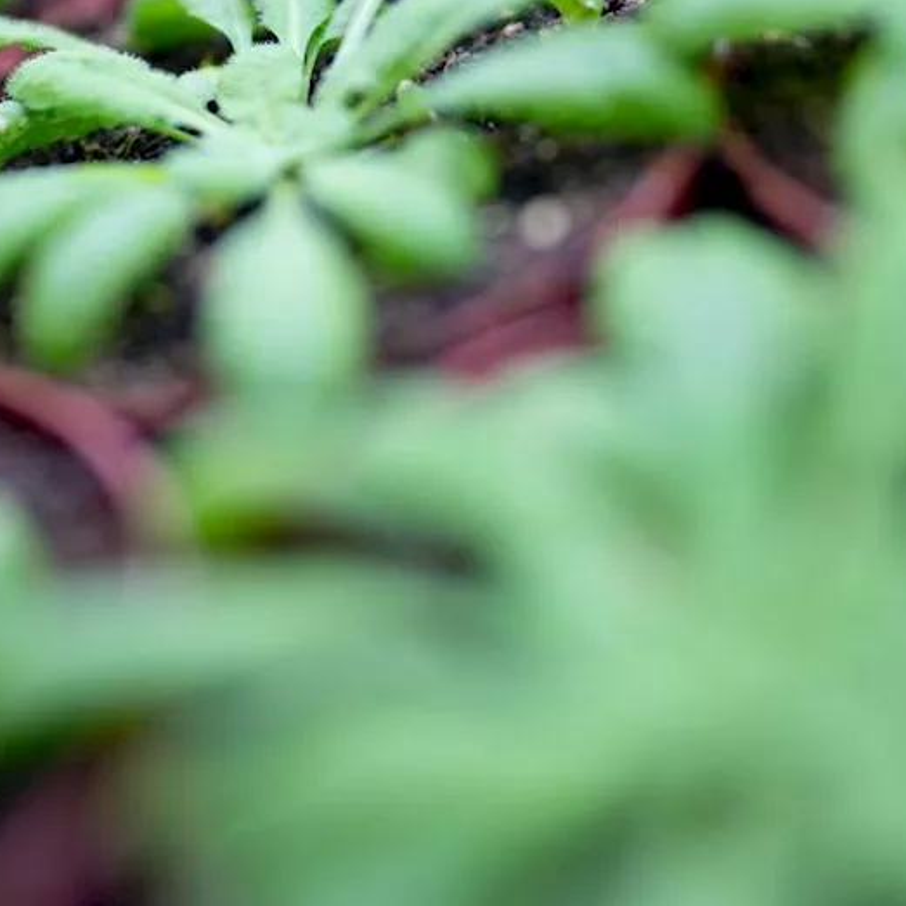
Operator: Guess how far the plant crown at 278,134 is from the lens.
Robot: 20.7 centimeters
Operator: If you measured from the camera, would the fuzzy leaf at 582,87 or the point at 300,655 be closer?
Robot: The point at 300,655
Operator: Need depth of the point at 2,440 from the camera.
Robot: 18.9 centimeters
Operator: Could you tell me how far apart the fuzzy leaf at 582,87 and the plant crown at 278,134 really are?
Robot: 3.2 centimeters
